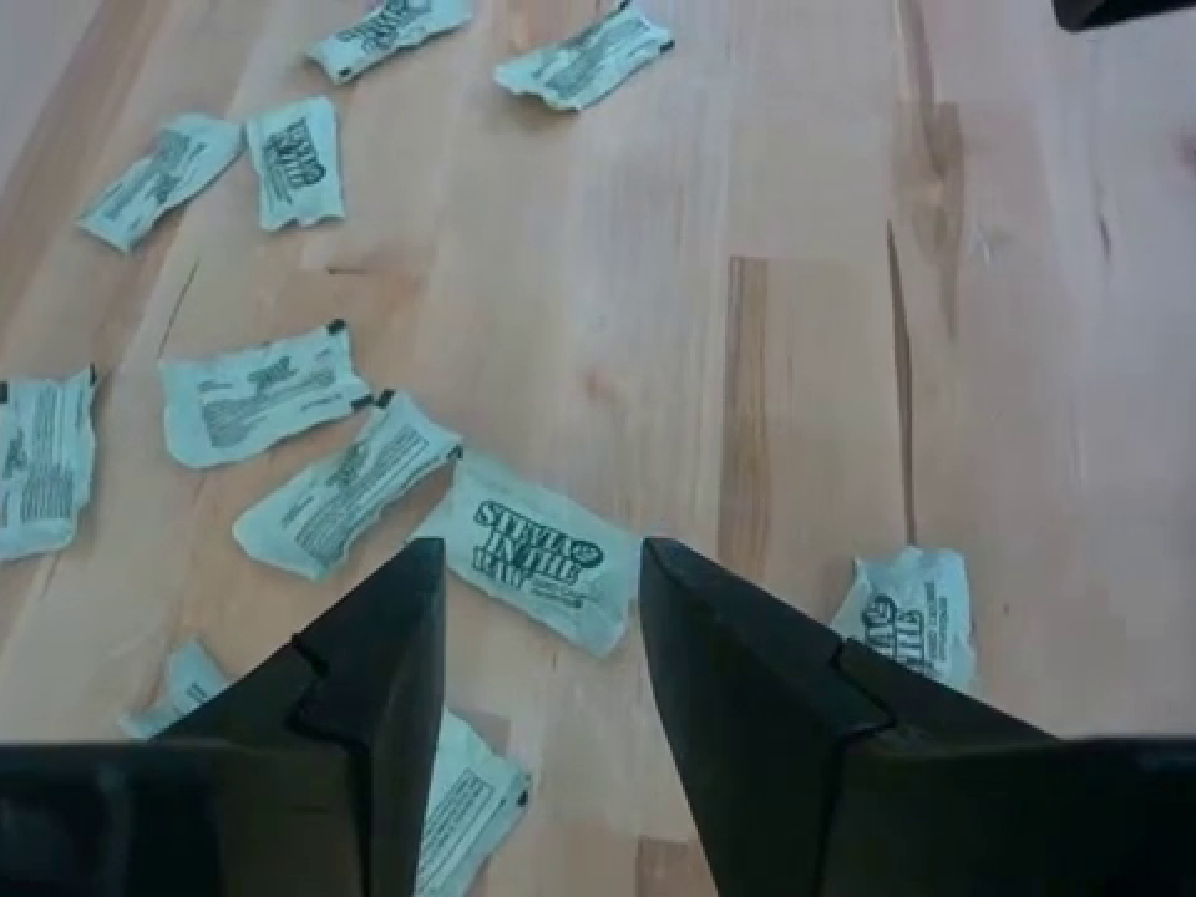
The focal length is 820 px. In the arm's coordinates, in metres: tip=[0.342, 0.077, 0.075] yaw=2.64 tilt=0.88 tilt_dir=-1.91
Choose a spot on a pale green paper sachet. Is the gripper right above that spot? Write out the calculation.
Pale green paper sachet: at (252, 397)
Going straight down, the gripper lands at: (602, 705)
Error right in the picture ≈ -0.091 m
Error up in the picture ≈ 0.086 m
Picture right, in the arm's axes = (cos(yaw), sin(yaw)) = (cos(2.64), sin(2.64)) = (-0.877, 0.481)
Picture up, in the arm's axes = (-sin(yaw), cos(yaw)) = (-0.481, -0.877)
Move = error right × picture right + error up × picture up = -0.091 × (-0.877, 0.481) + 0.086 × (-0.481, -0.877) = (0.038, -0.119) m
New position = tip + move = (0.342, 0.077) + (0.038, -0.119) = (0.380, -0.042) m
Length of the move = √(0.038² + (-0.119)²) = 0.125 m
Lined up (within 0.02 m)? 0.125 ≥ 0.02, so no
